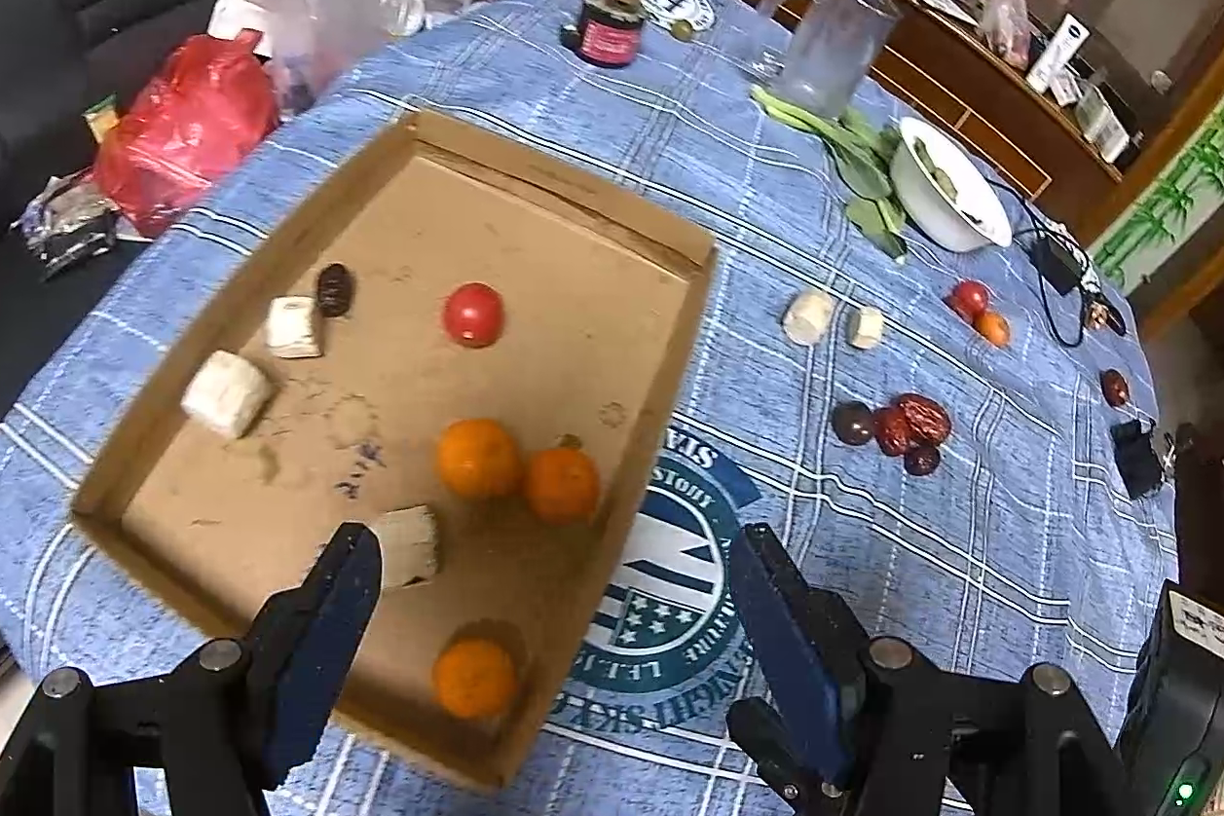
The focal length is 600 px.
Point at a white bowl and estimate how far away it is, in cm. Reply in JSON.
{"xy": [966, 224], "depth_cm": 40.6}
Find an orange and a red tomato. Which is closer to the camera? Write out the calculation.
Orange: at (479, 457), depth ≈ 24.1 cm
Red tomato: at (473, 312), depth ≈ 28.1 cm
Depths: 24.1 < 28.1
Closer to the camera: orange
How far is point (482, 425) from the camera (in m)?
0.250
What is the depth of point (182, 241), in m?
0.288
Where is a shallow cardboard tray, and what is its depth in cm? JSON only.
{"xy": [604, 277], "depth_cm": 34.5}
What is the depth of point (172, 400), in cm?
23.1
